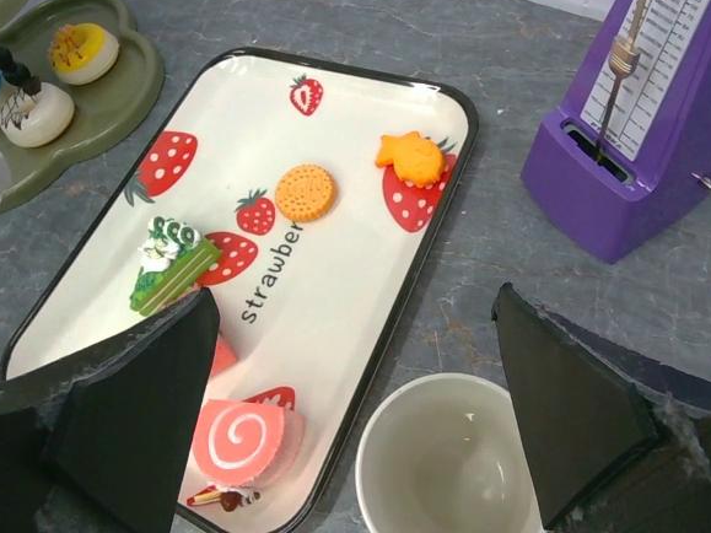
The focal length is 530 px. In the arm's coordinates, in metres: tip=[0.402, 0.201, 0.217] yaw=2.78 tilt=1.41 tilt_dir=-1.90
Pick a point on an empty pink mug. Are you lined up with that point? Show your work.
Empty pink mug: pixel (450, 459)
Where the gripper would land if it went straight down: (397, 389)
Offset right in the picture ≈ 0.020 m
Offset up in the picture ≈ -0.020 m
Picture right, in the arm's axes = (cos(yaw), sin(yaw)) = (cos(2.78), sin(2.78)) = (-0.935, 0.354)
Picture up, in the arm's axes = (-sin(yaw), cos(yaw)) = (-0.354, -0.935)
Move = offset right × picture right + offset up × picture up = 0.020 × (-0.935, 0.354) + (-0.020) × (-0.354, -0.935) = (-0.012, 0.026) m
New position = tip + move = (0.402, 0.201) + (-0.012, 0.026) = (0.390, 0.227) m
Distance to move = √((-0.012)² + 0.026²) = 0.029 m
Lined up (within 0.02 m)? 0.029 ≥ 0.02, so no
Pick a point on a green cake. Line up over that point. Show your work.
Green cake: pixel (167, 265)
Where the gripper would land if it went straight down: (397, 389)
Offset right in the picture ≈ -0.167 m
Offset up in the picture ≈ 0.110 m
Picture right, in the arm's axes = (cos(yaw), sin(yaw)) = (cos(2.78), sin(2.78)) = (-0.935, 0.354)
Picture up, in the arm's axes = (-sin(yaw), cos(yaw)) = (-0.354, -0.935)
Move = offset right × picture right + offset up × picture up = -0.167 × (-0.935, 0.354) + 0.110 × (-0.354, -0.935) = (0.117, -0.162) m
New position = tip + move = (0.402, 0.201) + (0.117, -0.162) = (0.519, 0.039) m
Distance to move = √(0.117² + (-0.162)²) = 0.200 m
Lined up already (within 0.02 m)? 0.200 ≥ 0.02, so no
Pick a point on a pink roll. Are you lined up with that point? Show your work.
Pink roll: pixel (242, 441)
Where the gripper would land if it went straight down: (397, 389)
Offset right in the picture ≈ -0.097 m
Offset up in the picture ≈ -0.010 m
Picture right, in the arm's axes = (cos(yaw), sin(yaw)) = (cos(2.78), sin(2.78)) = (-0.935, 0.354)
Picture up, in the arm's axes = (-sin(yaw), cos(yaw)) = (-0.354, -0.935)
Move = offset right × picture right + offset up × picture up = -0.097 × (-0.935, 0.354) + (-0.010) × (-0.354, -0.935) = (0.094, -0.025) m
New position = tip + move = (0.402, 0.201) + (0.094, -0.025) = (0.496, 0.176) m
Distance to move = √(0.094² + (-0.025)²) = 0.097 m
Lined up (within 0.02 m)? 0.097 ≥ 0.02, so no
